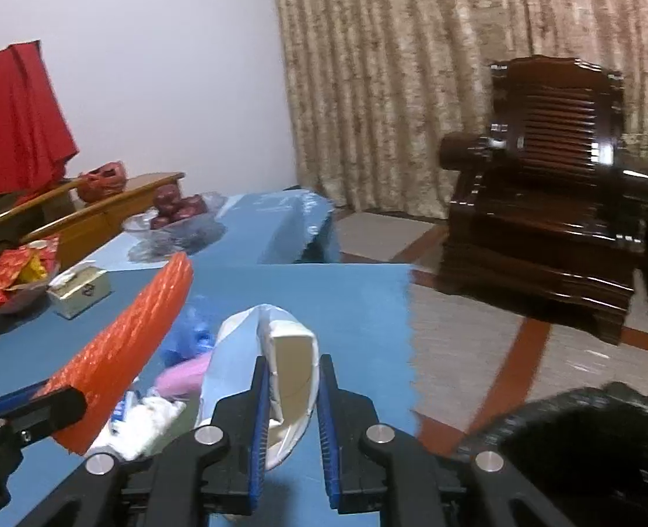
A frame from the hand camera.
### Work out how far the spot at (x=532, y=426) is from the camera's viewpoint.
about 0.245m

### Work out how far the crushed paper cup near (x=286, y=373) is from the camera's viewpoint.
about 0.122m

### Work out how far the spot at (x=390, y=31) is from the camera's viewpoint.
about 1.864m

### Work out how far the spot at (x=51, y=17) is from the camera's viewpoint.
about 1.075m

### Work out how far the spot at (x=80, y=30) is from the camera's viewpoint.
about 1.233m

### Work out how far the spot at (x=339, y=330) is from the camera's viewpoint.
about 0.457m

